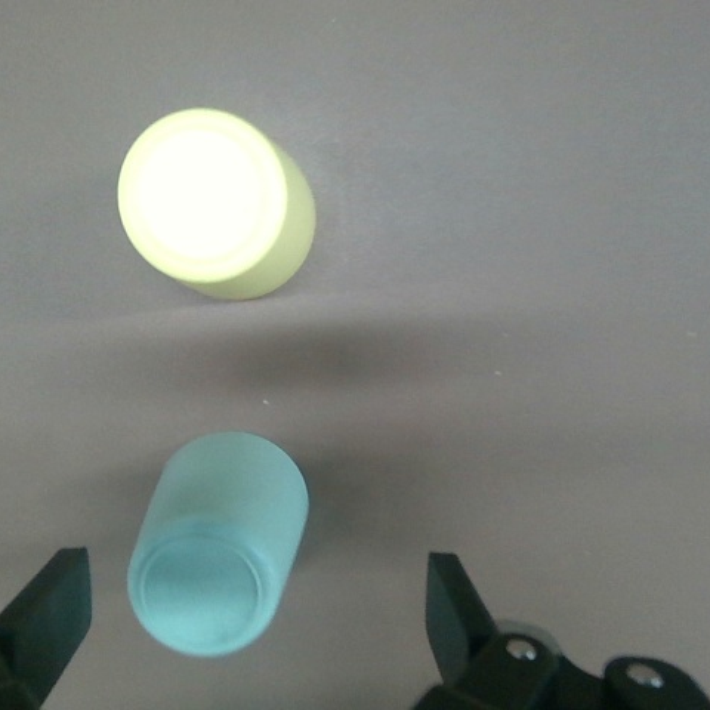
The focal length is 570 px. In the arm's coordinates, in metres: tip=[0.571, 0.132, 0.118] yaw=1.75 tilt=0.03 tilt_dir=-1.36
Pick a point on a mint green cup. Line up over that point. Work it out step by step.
Mint green cup: pixel (228, 511)
Spot straight below the gripper: (283, 454)
Error right in the picture: about -0.018 m
Error up in the picture: about -0.004 m
Picture right, in the arm's axes = (cos(yaw), sin(yaw)) = (cos(1.75), sin(1.75)) = (-0.178, 0.984)
Picture up, in the arm's axes = (-sin(yaw), cos(yaw)) = (-0.984, -0.178)
Move = error right * picture right + error up * picture up = -0.018 * (-0.178, 0.984) + (-0.004) * (-0.984, -0.178) = (0.007, -0.017) m
Goal = tip + move = (0.571, 0.132) + (0.007, -0.017) = (0.578, 0.115) m
Distance to move = sqrt(0.007^2 + (-0.017)^2) = 0.018 m
Lined up to begin with (within 0.02 m)? 0.018 < 0.02, so yes
